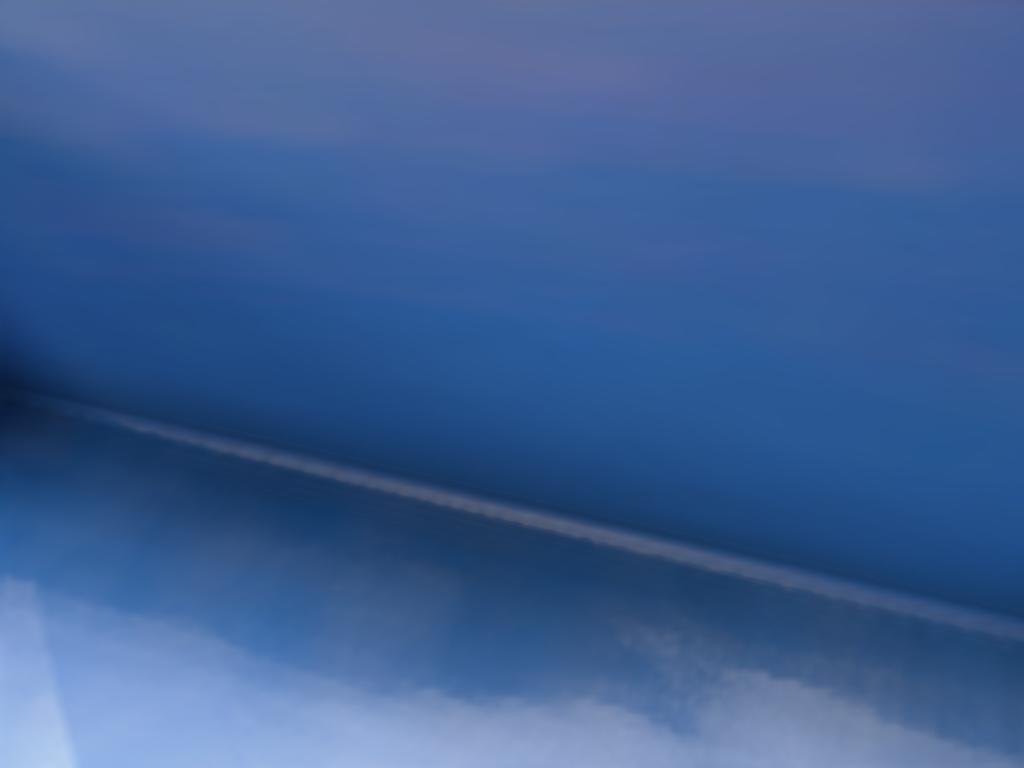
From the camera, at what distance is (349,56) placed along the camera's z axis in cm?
14.6

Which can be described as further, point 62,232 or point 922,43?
point 62,232

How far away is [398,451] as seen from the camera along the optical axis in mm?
229

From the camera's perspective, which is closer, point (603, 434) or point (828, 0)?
point (828, 0)

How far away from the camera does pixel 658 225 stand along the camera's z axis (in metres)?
0.149

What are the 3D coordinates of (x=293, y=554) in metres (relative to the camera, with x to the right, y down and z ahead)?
(-0.063, 0.049, 0.225)

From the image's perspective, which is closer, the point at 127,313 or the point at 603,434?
the point at 603,434

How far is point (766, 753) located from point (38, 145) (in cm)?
22.3

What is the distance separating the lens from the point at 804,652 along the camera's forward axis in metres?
0.193

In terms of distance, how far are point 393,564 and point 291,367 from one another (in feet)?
0.203

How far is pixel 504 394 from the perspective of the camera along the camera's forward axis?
19.7 centimetres

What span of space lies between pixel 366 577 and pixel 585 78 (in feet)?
0.475

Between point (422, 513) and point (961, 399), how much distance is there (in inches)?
5.64

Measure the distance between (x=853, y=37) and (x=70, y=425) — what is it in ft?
0.859

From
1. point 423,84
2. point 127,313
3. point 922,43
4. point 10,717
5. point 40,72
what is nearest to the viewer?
point 922,43

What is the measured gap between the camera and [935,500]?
174mm

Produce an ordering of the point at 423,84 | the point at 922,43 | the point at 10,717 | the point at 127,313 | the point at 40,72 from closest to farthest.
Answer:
the point at 922,43 < the point at 423,84 < the point at 40,72 < the point at 10,717 < the point at 127,313

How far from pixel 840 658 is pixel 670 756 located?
0.050m

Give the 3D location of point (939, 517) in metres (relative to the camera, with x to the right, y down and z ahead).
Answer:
(0.097, 0.030, 0.177)

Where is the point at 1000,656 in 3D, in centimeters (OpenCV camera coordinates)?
(11.8, 6.6, 18.9)

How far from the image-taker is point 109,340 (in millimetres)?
238

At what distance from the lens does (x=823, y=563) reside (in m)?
0.202

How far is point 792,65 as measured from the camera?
122mm
